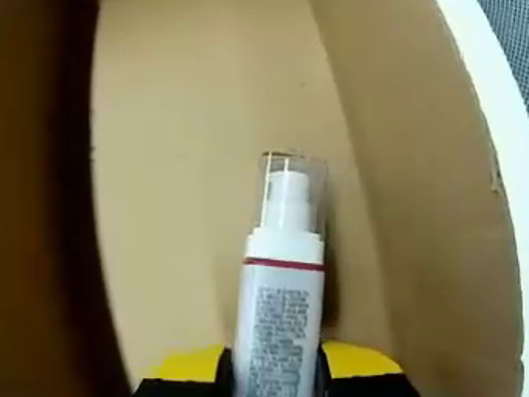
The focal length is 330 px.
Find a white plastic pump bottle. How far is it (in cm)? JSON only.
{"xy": [277, 344], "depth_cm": 9.9}
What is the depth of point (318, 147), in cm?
14.9
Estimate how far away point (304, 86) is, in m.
0.153
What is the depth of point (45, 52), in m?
0.123
